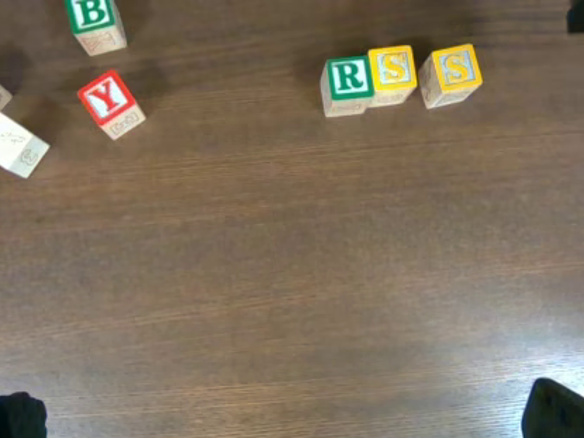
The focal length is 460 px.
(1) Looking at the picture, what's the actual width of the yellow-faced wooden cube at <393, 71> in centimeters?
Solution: 2.9 cm.
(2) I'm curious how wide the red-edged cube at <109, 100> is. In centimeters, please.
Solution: 2.9 cm.
